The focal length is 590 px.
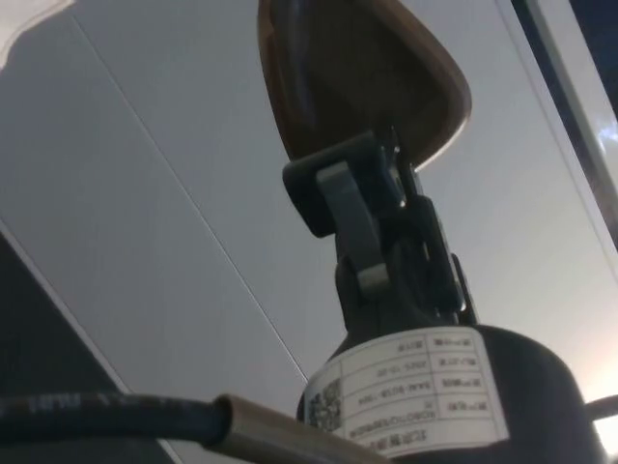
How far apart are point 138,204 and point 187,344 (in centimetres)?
40.1

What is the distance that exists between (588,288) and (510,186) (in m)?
0.361

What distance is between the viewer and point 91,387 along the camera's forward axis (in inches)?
62.50

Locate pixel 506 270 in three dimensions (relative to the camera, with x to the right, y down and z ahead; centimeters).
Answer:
(50.8, 7.2, 153.1)

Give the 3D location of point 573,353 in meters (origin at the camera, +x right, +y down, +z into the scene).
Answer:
(0.717, 0.303, 1.621)

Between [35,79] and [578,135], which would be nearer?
[35,79]

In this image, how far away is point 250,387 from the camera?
5.331ft

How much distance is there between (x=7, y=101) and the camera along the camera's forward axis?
1313mm

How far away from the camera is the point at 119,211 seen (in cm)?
142.2

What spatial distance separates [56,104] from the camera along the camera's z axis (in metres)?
1.321

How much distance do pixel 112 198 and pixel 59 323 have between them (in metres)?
0.368

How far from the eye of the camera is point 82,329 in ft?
5.020

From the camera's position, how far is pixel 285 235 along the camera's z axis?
58.10 inches

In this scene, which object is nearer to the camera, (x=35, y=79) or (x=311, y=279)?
(x=35, y=79)

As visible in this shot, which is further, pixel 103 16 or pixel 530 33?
pixel 530 33

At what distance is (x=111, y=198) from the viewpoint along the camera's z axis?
141.0 centimetres

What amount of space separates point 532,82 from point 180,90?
81.3 centimetres

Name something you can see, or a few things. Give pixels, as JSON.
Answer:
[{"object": "cup wall", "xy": [386, 78]}]
